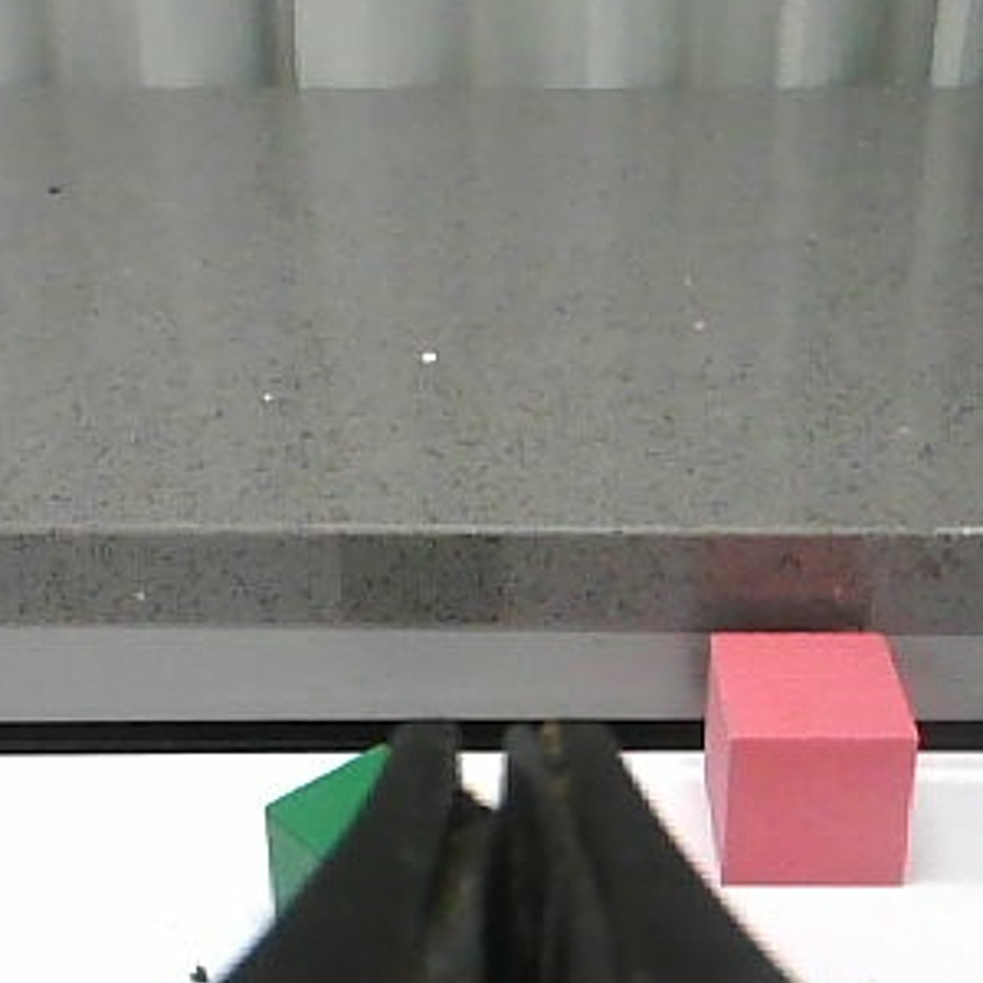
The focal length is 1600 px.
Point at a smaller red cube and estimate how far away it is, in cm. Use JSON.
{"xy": [814, 729], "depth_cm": 50.3}
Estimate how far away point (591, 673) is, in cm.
58.0
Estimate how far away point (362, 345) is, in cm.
69.4
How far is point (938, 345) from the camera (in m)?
0.688
